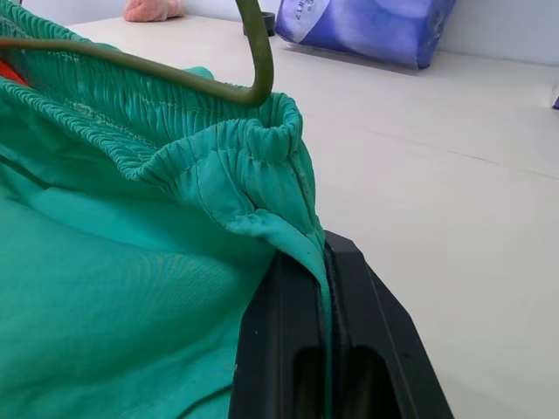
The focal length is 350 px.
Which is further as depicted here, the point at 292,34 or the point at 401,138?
the point at 292,34

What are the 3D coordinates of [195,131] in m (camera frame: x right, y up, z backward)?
(-0.021, 0.020, -0.087)

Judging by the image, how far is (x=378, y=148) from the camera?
0.957ft

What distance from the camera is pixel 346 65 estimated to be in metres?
0.504

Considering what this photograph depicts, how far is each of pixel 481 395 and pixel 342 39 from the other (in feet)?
1.597

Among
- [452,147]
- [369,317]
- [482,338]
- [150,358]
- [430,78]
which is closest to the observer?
[369,317]

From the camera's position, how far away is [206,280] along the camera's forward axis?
90 millimetres

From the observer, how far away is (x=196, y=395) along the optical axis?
3.22 inches

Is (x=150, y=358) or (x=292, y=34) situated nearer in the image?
(x=150, y=358)

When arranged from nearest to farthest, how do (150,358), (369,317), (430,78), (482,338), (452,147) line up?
(369,317) → (150,358) → (482,338) → (452,147) → (430,78)

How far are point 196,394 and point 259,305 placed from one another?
0.117 ft

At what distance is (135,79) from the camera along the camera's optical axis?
9.1cm

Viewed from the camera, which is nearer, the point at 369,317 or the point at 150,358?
the point at 369,317

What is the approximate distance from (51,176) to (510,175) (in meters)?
0.304

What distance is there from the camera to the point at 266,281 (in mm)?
67

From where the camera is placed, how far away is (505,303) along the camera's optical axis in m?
0.164

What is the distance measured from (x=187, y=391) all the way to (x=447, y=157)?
0.904 ft

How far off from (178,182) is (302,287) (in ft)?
0.132

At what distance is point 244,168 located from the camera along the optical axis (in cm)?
7.3

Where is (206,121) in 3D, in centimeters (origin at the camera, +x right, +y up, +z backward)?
(-1.7, 2.2, -8.6)

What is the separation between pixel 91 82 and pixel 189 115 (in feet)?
0.120

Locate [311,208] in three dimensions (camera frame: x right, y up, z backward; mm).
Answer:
(8, 0, -74)

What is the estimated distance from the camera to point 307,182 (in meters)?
0.074
